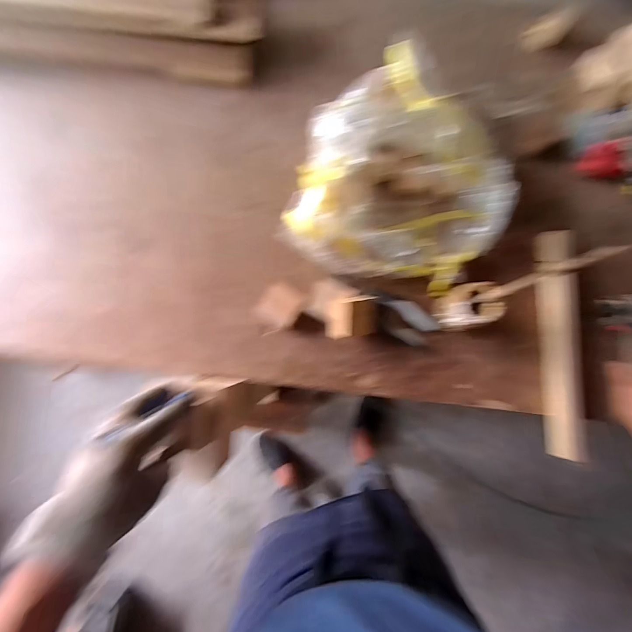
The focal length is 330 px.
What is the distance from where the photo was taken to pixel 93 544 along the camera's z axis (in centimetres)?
28.6

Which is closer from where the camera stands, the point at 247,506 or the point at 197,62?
the point at 197,62

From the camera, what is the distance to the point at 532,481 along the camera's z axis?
47.02 inches

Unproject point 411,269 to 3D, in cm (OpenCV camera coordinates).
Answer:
(16.2, -8.0, 55.8)

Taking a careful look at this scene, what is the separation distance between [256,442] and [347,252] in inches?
36.54

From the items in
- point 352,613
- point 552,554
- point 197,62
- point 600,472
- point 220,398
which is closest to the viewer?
point 352,613

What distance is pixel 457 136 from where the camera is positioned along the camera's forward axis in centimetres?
51.0

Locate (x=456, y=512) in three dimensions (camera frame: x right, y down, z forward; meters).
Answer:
(0.530, 0.740, 1.230)

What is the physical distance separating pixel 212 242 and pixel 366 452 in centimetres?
90.3

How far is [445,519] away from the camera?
46.53 inches

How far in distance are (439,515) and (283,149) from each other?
4.194ft

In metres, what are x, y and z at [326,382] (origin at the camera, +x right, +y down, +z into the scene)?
(0.018, 0.115, 0.568)

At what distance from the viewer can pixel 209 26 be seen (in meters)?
0.572

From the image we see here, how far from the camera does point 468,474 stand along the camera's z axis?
1242mm

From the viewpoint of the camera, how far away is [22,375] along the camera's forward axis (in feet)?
4.386

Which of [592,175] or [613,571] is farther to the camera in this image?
[613,571]

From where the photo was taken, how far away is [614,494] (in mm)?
1048

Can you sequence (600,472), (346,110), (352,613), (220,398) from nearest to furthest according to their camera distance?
(352,613) < (220,398) < (346,110) < (600,472)

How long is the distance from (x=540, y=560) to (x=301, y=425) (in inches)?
39.67

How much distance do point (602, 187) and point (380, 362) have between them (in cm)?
53.5

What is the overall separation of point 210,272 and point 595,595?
5.375 ft

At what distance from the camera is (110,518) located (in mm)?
298

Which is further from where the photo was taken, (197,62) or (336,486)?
(336,486)
